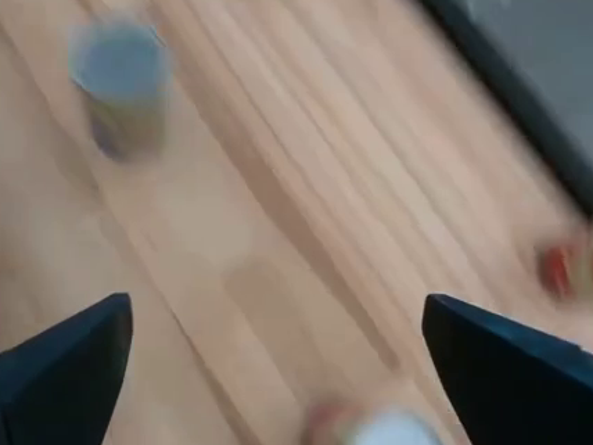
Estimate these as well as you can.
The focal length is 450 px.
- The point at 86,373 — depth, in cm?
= 7.5
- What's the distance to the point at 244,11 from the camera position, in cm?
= 45.5
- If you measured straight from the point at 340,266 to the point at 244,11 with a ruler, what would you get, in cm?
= 27.3
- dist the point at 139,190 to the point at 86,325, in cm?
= 31.4
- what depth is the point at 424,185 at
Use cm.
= 45.7
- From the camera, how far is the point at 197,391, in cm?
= 34.6
